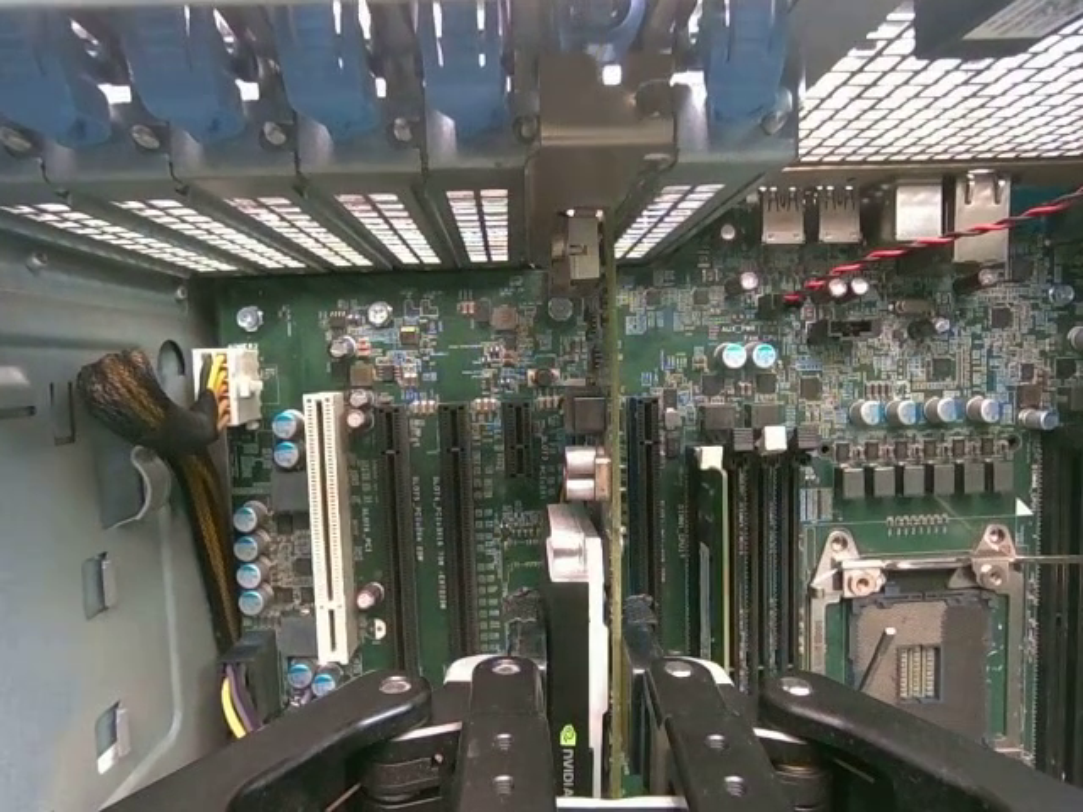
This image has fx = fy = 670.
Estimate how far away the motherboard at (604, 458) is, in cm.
22.9
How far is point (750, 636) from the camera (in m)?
0.226
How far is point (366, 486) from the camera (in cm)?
21.9
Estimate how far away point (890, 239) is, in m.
0.198
